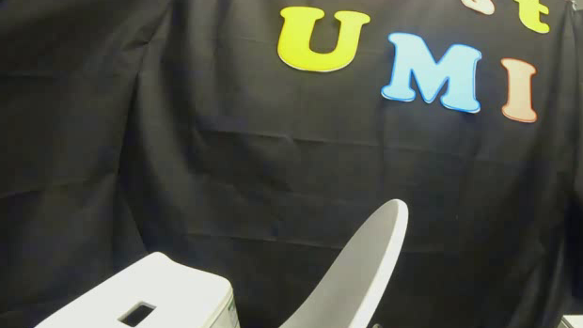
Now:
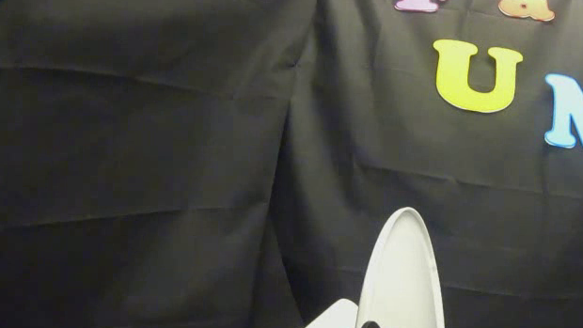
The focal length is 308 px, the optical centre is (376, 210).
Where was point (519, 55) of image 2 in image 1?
[366, 17]
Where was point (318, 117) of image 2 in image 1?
[163, 89]
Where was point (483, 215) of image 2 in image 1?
[316, 172]
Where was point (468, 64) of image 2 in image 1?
[312, 28]
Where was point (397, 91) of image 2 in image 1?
[237, 57]
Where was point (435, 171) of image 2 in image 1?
[268, 131]
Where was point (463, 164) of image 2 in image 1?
[294, 123]
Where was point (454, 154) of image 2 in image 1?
[286, 114]
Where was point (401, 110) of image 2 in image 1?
[238, 75]
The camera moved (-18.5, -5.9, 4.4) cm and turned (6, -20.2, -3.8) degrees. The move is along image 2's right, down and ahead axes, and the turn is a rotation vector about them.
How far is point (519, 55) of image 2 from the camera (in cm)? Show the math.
Same point in image 1: (366, 17)
Lens distortion: too large to triangulate
Depth by eye ≈ 95.6 cm
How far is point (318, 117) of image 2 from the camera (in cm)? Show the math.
Same point in image 1: (163, 89)
Lens distortion: too large to triangulate
Depth by eye ≈ 104.4 cm
